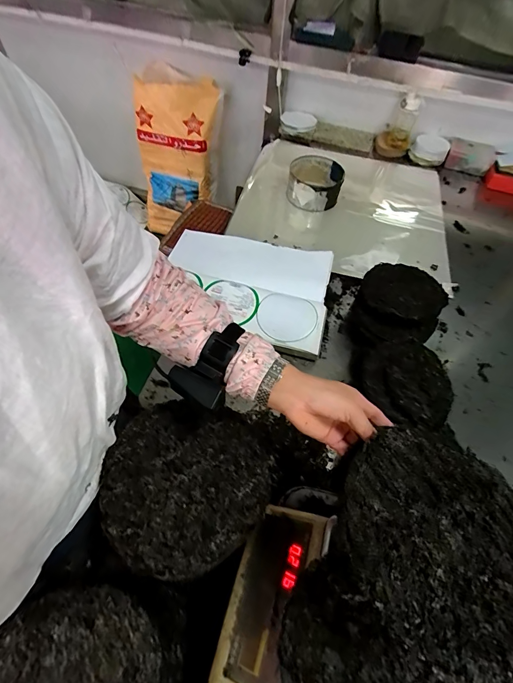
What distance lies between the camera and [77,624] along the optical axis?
400 mm

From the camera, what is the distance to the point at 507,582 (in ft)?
0.986

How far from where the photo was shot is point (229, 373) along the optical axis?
0.401 meters

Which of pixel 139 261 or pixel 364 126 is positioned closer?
pixel 139 261

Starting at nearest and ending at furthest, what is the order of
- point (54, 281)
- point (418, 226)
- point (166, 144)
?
point (54, 281) < point (418, 226) < point (166, 144)

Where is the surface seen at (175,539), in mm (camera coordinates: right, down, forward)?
(-90, 222, 385)

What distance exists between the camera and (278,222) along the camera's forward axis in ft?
5.472

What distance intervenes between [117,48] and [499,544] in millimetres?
2000

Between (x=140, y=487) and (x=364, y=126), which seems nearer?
(x=140, y=487)

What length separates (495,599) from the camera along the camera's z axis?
291 mm

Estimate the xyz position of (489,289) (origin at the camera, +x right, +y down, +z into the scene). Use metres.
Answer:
(0.743, -0.167, 1.099)

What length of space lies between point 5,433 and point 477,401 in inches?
37.88

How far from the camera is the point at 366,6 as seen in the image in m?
1.112

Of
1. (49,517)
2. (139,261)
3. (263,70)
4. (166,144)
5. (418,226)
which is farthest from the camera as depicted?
(166,144)

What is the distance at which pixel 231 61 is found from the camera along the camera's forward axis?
52.80 inches

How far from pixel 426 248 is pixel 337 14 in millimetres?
860

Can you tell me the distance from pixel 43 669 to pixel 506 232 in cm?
189.3

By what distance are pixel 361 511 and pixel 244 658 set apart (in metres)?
0.264

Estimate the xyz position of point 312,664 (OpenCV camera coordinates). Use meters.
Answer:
(0.057, 0.326, 0.348)

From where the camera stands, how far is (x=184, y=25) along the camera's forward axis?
1351 millimetres

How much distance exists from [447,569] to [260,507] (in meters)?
0.209

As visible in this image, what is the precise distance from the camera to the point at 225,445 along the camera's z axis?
46.4cm

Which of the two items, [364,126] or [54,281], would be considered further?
[364,126]
